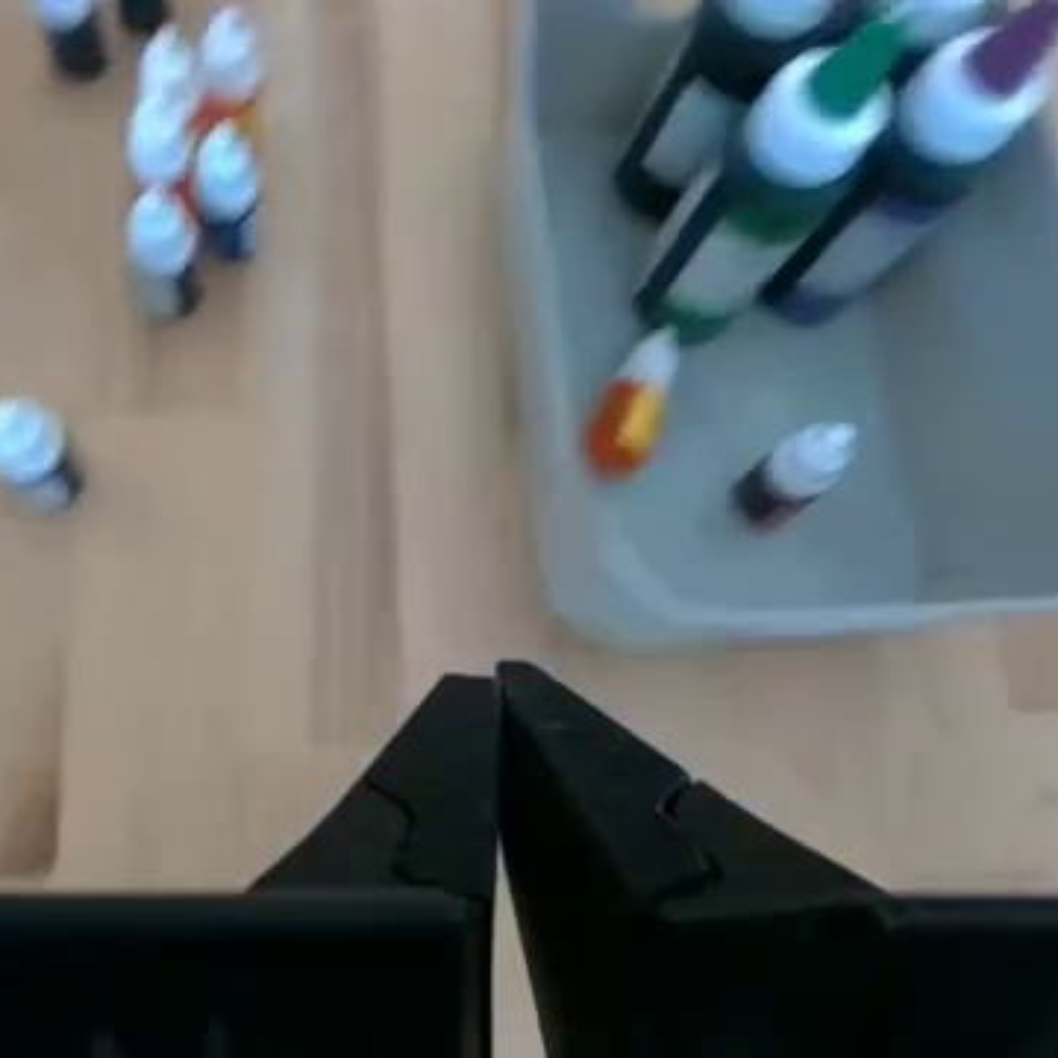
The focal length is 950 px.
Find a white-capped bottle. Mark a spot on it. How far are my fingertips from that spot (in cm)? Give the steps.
Where the fingertips would meet: pixel (492, 694), depth ~ 10.9 cm
White-capped bottle: pixel (224, 160), depth ~ 26.6 cm
Forward = object depth - fingertip depth = 26.6 - 10.9 = 15.7 cm
Right of the fingertips ~ -6.0 cm
Down from the fingertips ~ -12.3 cm
Straight-line distance = sqrt(forward**2 + right**2 + down**2) = sqrt(15.7**2 + (-6.0)**2 + (-12.3)**2) = 20.8 cm
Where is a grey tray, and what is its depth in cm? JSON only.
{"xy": [994, 515], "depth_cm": 26.9}
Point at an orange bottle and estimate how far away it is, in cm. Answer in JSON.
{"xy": [627, 421], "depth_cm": 27.9}
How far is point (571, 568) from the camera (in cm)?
24.8
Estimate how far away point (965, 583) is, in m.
0.28
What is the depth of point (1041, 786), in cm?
28.6
